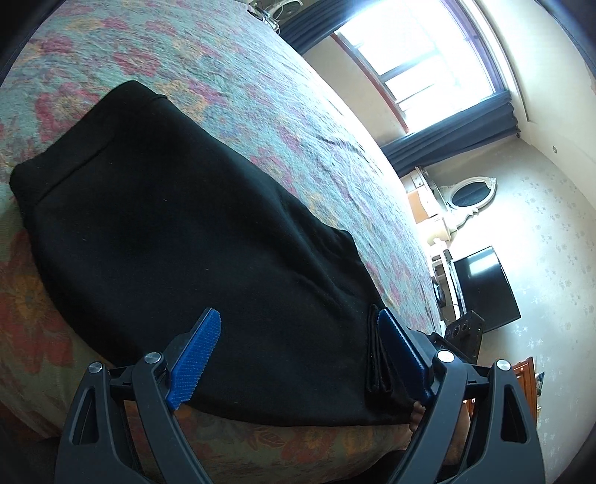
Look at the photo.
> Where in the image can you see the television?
(484, 287)
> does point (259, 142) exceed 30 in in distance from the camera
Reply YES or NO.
NO.
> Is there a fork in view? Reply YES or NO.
NO.
